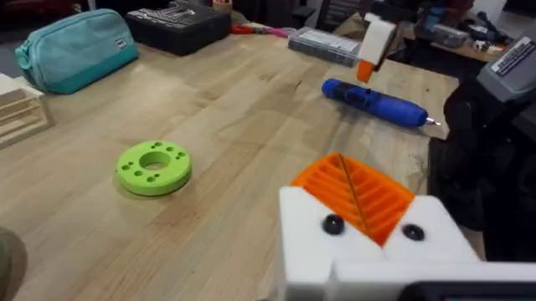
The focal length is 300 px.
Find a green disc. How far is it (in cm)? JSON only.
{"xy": [153, 168], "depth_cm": 40.0}
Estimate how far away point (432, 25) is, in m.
1.63
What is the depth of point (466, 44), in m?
1.58
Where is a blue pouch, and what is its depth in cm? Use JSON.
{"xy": [82, 47], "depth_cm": 53.3}
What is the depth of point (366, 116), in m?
0.59
